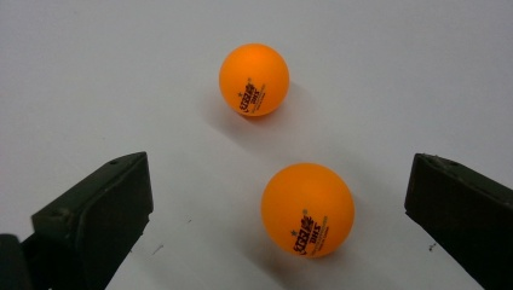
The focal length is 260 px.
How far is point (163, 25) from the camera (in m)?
0.205
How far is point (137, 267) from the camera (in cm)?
12.4
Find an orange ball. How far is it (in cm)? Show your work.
Pixel: (253, 71)
Opposite edges: (254, 44), (254, 115)
Span in the image = 115 - 44 = 71 px
Actual span: about 3.8 cm
Distance from the camera = focal length * actual span / span in the image = 260 * 3.8 / 71 = 13.9 cm
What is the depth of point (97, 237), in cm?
6.0
